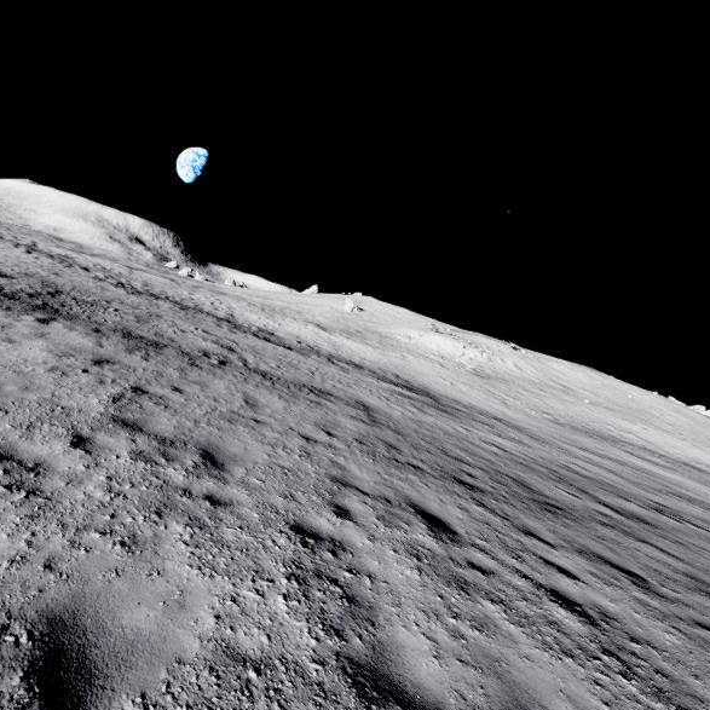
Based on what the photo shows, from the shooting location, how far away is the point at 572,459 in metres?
19.5

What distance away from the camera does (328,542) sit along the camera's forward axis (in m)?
5.31

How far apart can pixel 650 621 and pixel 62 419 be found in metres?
9.93

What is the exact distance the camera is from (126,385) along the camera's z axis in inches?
350

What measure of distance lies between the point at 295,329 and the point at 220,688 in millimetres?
38449

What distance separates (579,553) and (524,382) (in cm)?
4192

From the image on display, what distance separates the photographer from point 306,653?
3.46m

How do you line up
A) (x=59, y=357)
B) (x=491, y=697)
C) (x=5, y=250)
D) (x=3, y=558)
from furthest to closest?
(x=5, y=250)
(x=59, y=357)
(x=491, y=697)
(x=3, y=558)

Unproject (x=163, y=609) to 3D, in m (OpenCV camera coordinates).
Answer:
(-1.73, 2.30, 3.42)

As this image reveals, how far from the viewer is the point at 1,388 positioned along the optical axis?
21.7ft

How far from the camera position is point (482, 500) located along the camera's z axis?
360 inches

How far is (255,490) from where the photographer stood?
6065 millimetres

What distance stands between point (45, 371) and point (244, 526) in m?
6.26

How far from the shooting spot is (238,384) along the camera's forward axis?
12444 millimetres

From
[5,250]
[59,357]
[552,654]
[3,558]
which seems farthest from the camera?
[5,250]

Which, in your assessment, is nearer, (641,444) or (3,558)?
(3,558)

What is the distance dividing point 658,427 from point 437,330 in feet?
93.7

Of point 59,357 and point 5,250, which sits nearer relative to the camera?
point 59,357

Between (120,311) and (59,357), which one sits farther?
(120,311)

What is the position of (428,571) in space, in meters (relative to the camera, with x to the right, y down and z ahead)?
(1.03, 3.05, 5.43)

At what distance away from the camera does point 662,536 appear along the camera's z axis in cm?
1117

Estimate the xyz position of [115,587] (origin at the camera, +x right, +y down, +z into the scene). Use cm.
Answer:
(-220, 214, 347)

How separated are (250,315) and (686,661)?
40.3 metres
